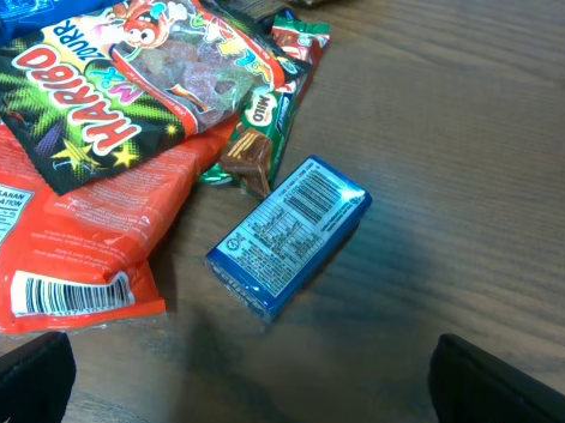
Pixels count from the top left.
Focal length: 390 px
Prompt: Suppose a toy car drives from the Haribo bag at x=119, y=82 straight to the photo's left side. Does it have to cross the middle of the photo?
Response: no

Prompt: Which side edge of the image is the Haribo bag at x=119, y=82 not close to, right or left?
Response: right

